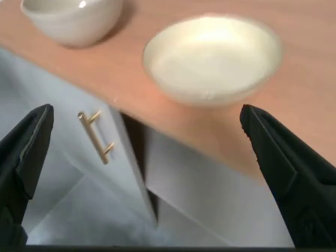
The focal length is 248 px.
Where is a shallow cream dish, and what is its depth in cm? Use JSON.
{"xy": [213, 57], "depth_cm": 30.6}
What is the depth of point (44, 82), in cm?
45.8
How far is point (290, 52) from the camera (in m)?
0.30
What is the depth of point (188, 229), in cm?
79.0
